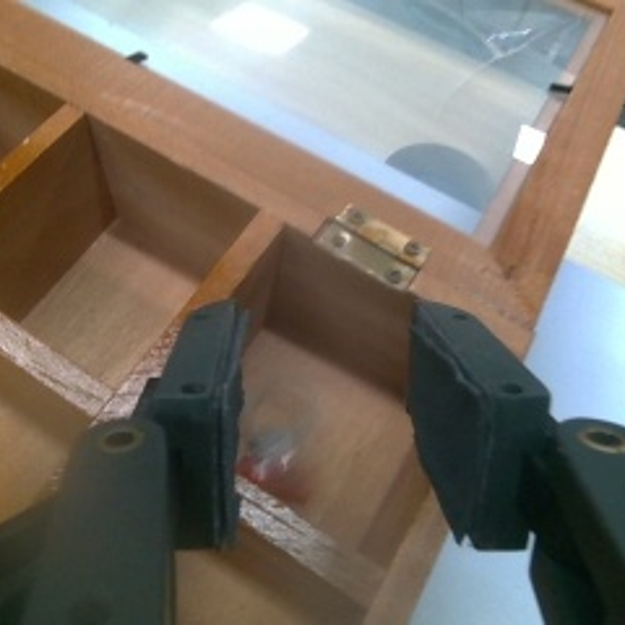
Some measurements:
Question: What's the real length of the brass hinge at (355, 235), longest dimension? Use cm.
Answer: 2.5 cm.

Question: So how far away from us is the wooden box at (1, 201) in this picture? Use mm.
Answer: 141 mm.

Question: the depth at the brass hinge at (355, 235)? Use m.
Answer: 0.141 m.

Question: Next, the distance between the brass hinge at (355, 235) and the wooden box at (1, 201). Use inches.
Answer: 3.5 in.

